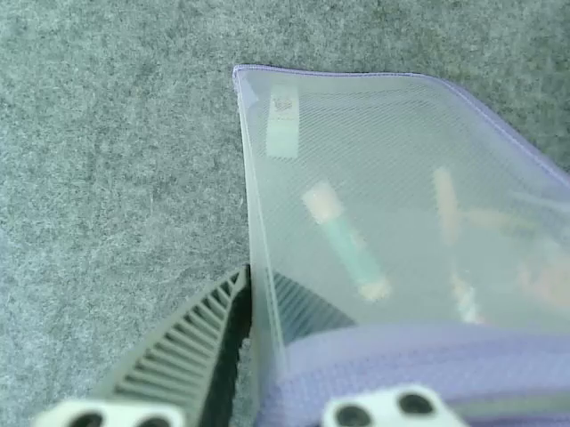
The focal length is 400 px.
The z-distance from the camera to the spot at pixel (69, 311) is 244 mm.
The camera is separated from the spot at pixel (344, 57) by 246 mm.
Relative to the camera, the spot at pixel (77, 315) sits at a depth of 245 mm.
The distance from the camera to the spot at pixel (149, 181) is 241 mm.
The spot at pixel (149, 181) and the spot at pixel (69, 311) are 92 mm apart.
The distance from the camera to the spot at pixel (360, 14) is 244 mm.
